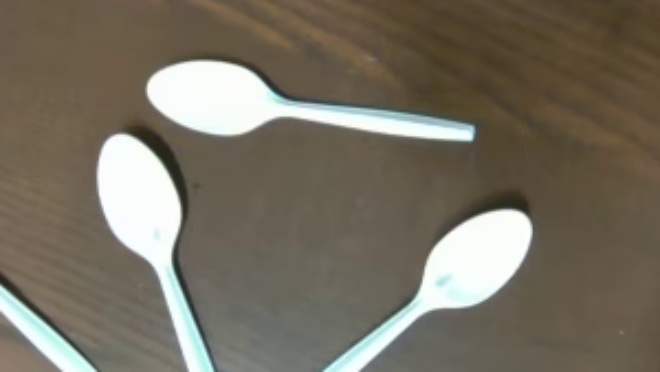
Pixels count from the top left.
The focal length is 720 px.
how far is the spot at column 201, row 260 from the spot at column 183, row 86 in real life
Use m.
Approx. 0.090 metres
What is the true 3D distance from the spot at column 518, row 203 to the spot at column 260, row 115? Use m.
Approx. 0.142 metres
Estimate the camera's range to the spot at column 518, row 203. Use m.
Approx. 0.367 metres
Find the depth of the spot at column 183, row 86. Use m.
Approx. 0.377 metres
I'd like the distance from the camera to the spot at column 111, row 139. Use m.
Approx. 0.375 metres
